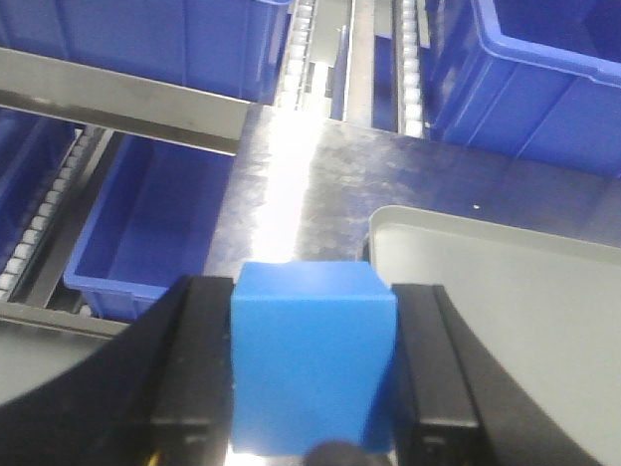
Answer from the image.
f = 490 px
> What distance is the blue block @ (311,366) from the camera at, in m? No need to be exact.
Around 0.10m.
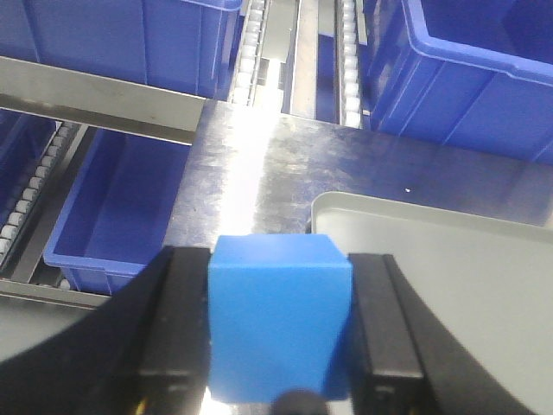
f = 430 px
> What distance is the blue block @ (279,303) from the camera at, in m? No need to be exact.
Around 0.10m.
